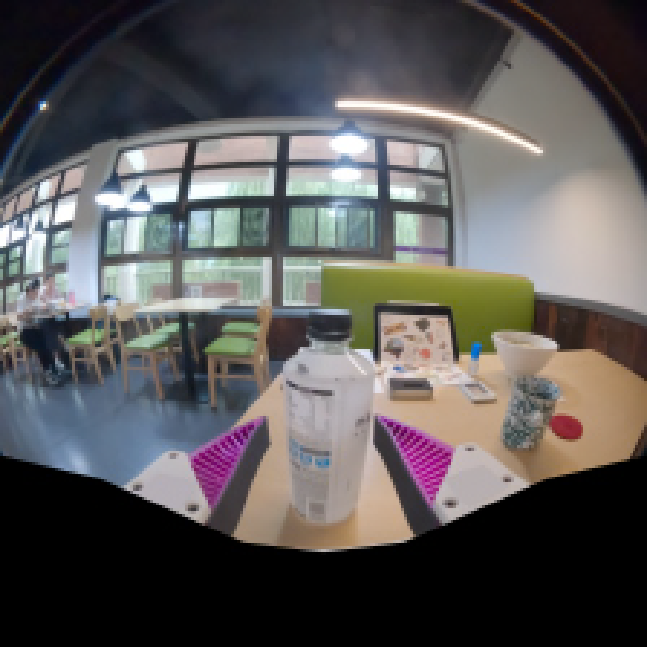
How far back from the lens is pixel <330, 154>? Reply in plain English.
About 2.88 m.
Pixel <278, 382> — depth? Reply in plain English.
0.50 m or so.
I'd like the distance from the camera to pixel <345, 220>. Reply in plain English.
Estimated at 3.06 m.
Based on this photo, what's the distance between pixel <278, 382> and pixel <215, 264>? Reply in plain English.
Estimated: 2.92 m.
